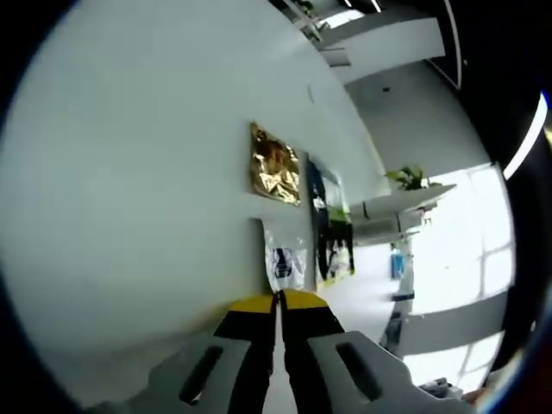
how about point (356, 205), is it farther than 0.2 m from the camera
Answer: yes
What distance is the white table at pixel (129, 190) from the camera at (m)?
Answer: 0.065
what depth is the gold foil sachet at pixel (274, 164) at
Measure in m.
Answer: 0.147
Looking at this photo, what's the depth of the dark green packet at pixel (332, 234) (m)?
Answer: 0.204
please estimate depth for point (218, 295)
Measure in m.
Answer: 0.092
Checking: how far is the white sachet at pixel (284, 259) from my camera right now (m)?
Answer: 0.129
